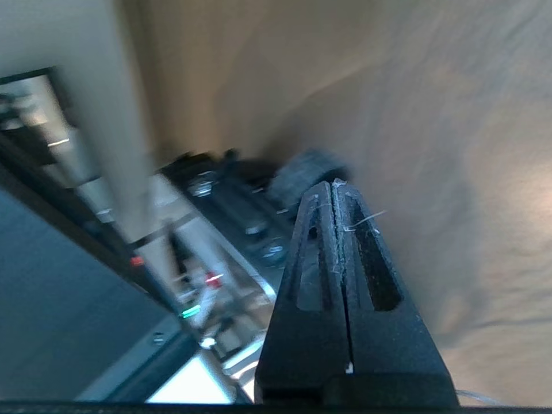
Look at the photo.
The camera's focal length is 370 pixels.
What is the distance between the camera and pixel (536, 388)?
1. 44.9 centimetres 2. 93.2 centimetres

1

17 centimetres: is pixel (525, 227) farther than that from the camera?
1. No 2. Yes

2

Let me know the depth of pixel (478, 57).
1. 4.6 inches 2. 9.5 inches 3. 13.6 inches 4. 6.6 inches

3

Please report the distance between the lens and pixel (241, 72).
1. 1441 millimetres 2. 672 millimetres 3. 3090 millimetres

2

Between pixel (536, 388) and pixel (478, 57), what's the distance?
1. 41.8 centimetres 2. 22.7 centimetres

1

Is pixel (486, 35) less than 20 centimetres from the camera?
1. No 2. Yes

1

